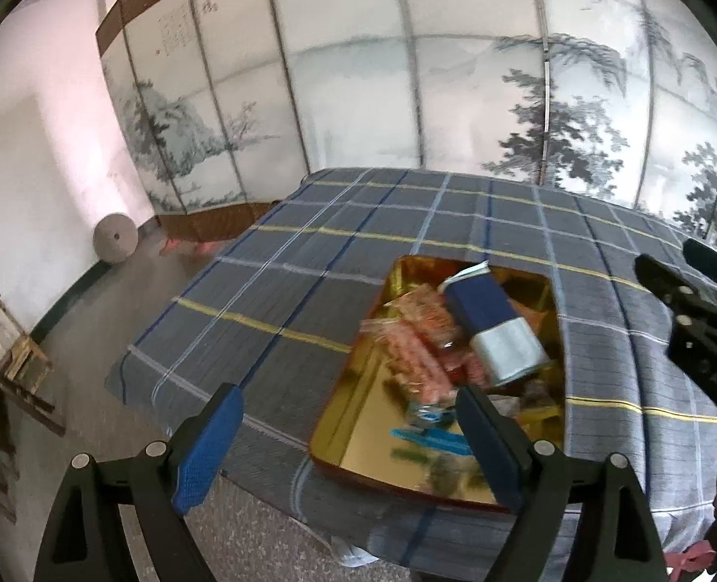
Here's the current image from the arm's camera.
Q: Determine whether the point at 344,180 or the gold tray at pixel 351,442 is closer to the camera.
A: the gold tray at pixel 351,442
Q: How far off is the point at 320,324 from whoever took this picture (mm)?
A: 334 millimeters
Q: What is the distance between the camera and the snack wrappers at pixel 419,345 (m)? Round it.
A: 0.25 meters
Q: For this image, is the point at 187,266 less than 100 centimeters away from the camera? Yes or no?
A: no
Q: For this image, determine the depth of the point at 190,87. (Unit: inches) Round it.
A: 44 inches
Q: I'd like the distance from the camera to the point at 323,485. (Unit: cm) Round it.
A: 20 centimeters
